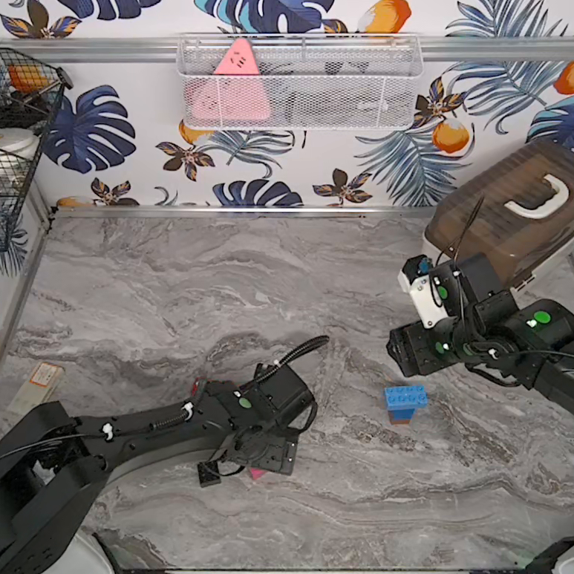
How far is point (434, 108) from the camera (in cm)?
107.9
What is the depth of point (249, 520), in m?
0.833
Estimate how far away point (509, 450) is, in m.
0.905
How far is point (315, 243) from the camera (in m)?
1.187
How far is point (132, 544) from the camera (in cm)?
81.5
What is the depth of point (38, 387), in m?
0.955
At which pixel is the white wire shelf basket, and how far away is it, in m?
(314, 80), 1.036 m
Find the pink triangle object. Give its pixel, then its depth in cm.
(228, 93), 89.3 cm
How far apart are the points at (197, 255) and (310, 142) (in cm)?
33.2
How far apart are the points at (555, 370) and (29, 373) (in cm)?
83.6
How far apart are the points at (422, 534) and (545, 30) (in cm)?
84.9
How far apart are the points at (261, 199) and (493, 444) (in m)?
0.696
